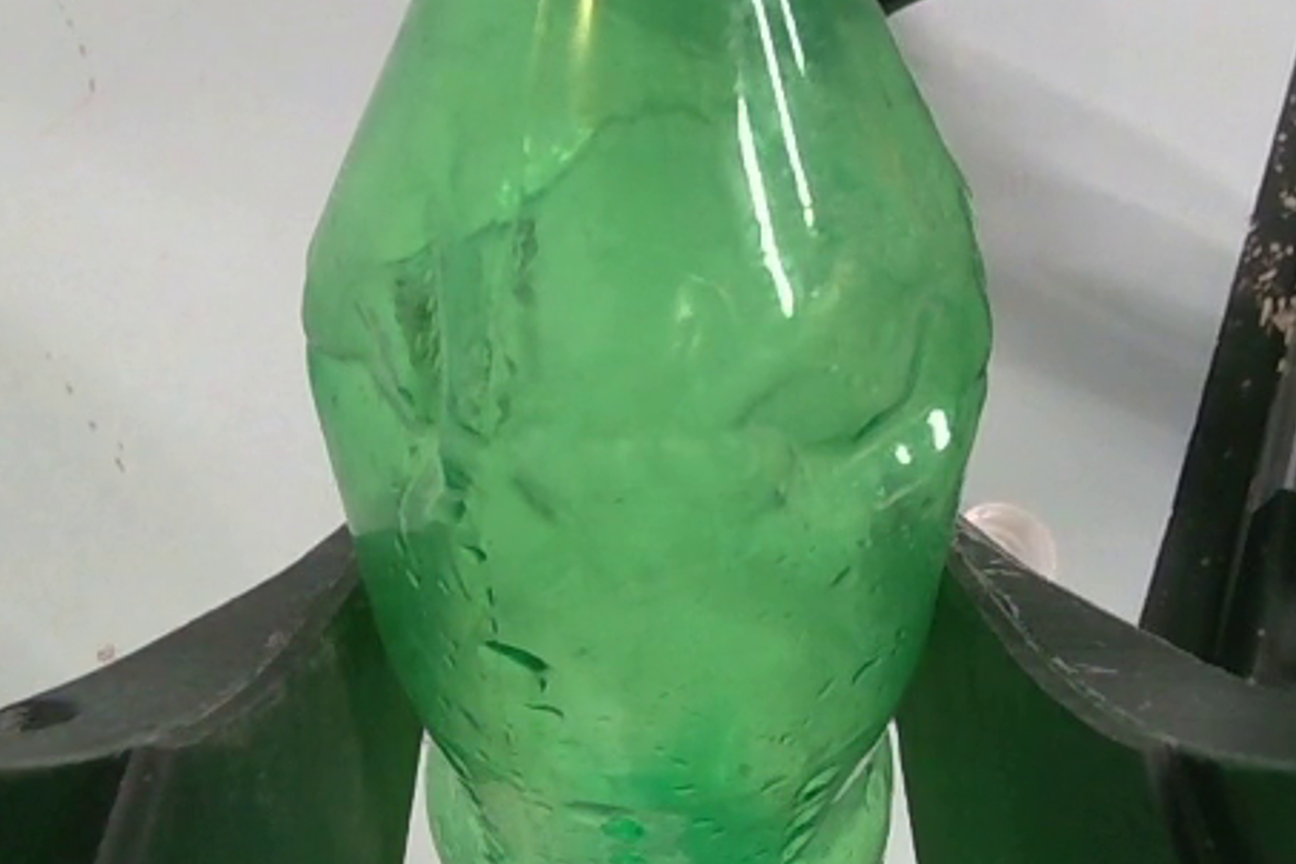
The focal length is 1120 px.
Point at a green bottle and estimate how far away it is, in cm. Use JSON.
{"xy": [648, 304], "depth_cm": 8.0}
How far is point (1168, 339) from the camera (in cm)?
39.5
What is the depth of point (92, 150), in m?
0.378
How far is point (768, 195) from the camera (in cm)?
8.0
